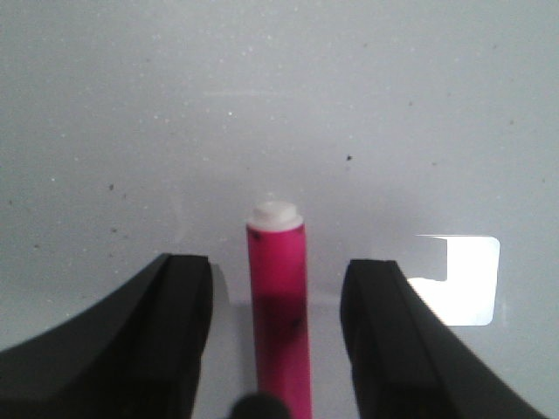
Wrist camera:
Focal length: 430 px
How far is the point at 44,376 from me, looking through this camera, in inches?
The camera is 2.5 inches from the point at 44,376.
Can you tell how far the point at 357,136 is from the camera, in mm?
About 123 millimeters from the camera.
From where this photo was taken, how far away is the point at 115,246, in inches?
Around 5.0 inches.
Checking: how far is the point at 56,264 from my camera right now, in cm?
The point at 56,264 sits about 12.9 centimeters away.
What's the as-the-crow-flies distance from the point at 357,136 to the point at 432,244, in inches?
Best guess: 1.6 inches.
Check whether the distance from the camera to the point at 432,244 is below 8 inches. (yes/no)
yes
